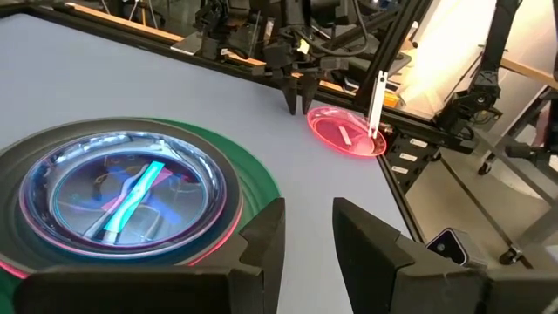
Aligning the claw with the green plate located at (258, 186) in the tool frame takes 3.6 centimeters to the left and 7.6 centimeters down.
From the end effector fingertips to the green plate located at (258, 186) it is 20.2 centimeters.
